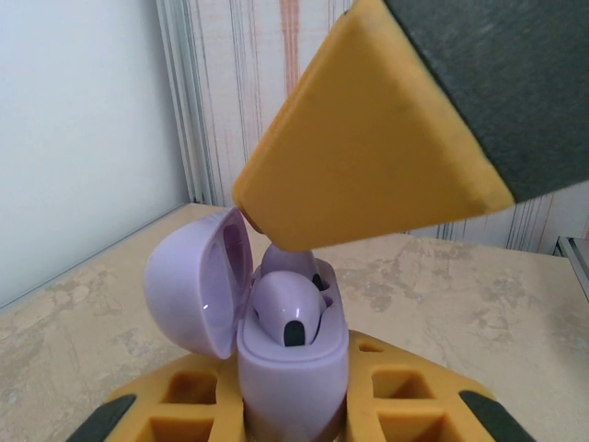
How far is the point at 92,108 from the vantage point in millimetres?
660

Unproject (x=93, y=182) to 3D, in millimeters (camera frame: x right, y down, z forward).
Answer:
(-380, -69, 685)

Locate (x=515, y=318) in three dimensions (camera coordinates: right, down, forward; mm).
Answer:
(268, 118, 423)

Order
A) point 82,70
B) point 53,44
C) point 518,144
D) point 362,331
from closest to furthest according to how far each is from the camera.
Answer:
point 518,144, point 362,331, point 53,44, point 82,70

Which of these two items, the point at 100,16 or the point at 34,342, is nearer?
the point at 34,342

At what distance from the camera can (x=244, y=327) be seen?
64 mm

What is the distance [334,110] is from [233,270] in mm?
44

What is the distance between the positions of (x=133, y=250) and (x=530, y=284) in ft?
2.016

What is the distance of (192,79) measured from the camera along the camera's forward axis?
761mm

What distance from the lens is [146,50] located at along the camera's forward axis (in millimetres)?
748

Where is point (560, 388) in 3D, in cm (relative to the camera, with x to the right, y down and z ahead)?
(25.5, 16.0, 33.6)

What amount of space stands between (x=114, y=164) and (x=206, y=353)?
2.477 feet

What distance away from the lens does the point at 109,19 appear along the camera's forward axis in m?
0.664

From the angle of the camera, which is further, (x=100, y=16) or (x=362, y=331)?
(x=100, y=16)

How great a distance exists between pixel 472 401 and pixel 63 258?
74.6cm

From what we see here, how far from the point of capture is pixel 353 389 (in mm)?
61

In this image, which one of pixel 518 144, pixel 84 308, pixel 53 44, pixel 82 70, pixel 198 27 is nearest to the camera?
pixel 518 144

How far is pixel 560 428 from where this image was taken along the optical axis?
11.85 inches

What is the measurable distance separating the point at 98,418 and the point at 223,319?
2.4 cm

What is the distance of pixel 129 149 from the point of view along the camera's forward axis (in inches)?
29.49

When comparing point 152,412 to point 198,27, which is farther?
point 198,27

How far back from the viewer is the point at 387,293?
47.9 centimetres

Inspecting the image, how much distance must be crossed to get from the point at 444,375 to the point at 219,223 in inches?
2.01
